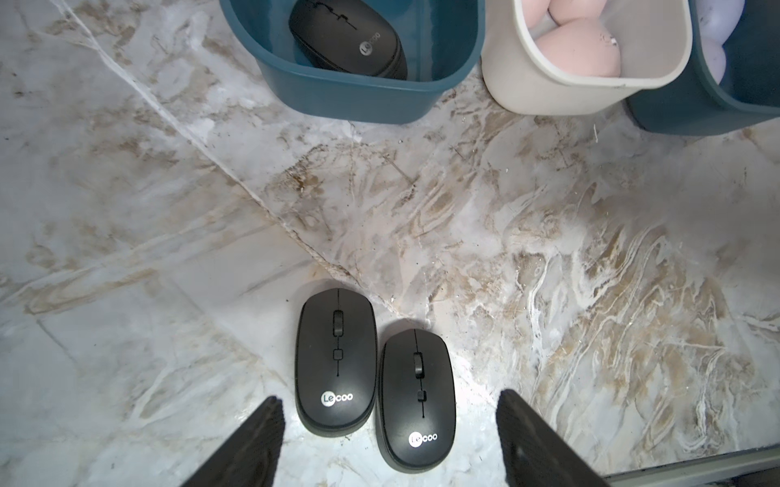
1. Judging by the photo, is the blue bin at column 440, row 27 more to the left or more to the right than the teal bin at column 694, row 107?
left
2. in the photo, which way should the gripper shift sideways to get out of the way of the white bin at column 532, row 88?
left
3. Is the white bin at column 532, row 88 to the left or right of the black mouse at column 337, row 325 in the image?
right
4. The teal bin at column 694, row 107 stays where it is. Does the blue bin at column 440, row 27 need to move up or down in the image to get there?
down
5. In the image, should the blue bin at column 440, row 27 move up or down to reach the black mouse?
down
